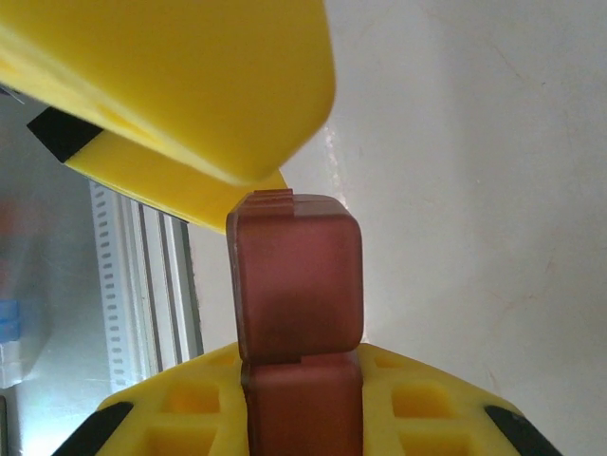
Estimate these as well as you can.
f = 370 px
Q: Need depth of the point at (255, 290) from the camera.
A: around 0.065 metres
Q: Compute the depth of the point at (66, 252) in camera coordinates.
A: around 0.442 metres
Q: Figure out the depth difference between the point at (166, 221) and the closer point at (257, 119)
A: around 0.303 metres
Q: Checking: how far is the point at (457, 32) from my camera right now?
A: around 0.197 metres
